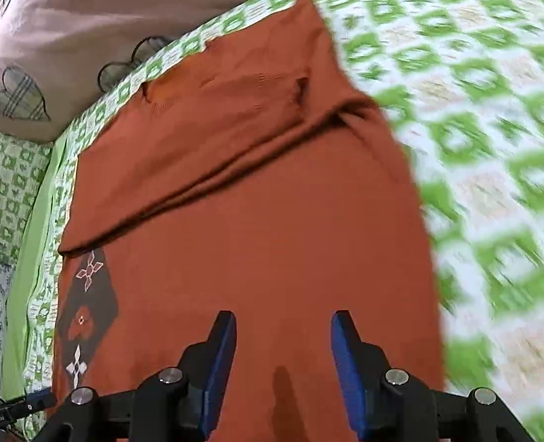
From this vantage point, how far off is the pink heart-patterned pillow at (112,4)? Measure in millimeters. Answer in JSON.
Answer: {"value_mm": 368}
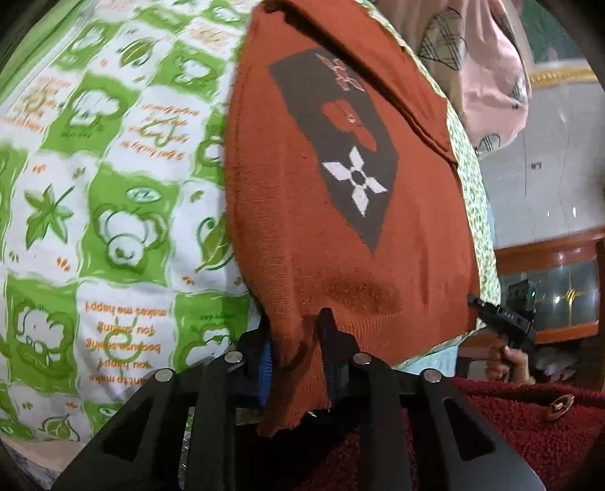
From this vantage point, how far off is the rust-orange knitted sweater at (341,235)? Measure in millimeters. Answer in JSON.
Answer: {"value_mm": 157}
